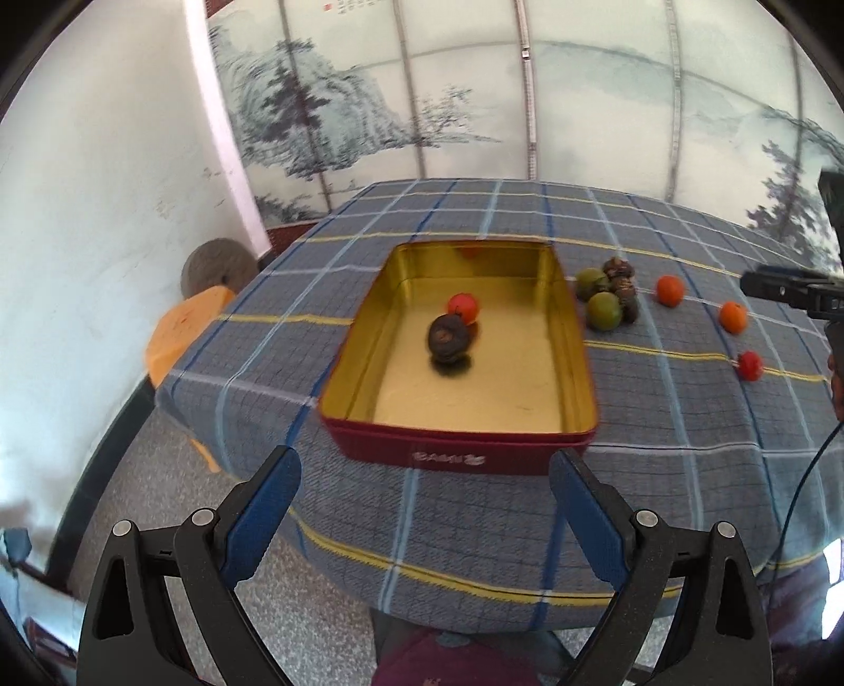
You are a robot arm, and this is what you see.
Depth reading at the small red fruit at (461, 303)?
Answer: 29.2 cm
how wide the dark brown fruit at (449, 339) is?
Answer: 3.6 cm
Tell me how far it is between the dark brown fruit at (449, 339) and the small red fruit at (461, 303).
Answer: 4.5 cm
